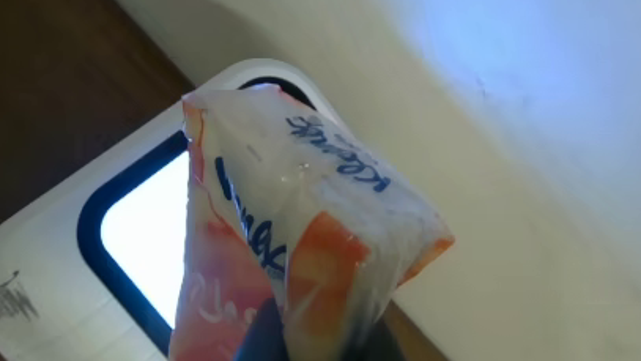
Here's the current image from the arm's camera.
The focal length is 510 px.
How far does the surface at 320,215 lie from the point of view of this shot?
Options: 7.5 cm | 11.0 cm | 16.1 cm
7.5 cm
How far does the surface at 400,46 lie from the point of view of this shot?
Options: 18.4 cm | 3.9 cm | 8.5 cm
18.4 cm
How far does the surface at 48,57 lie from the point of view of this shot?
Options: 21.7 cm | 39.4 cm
21.7 cm
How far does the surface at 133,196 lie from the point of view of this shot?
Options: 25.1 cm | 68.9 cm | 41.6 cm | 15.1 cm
15.1 cm
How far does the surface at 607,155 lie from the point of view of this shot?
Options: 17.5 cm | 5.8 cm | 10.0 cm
17.5 cm
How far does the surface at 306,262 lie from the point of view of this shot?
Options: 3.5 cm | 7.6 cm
7.6 cm
